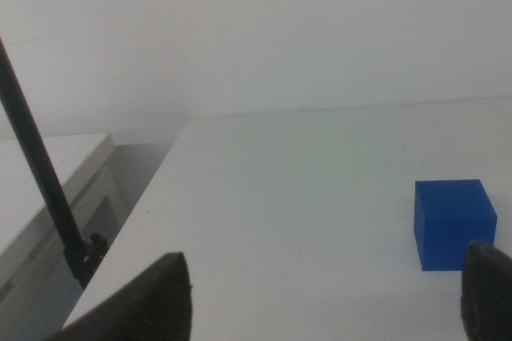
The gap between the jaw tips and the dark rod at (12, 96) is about 380 mm.
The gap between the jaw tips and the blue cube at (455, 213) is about 212 mm.
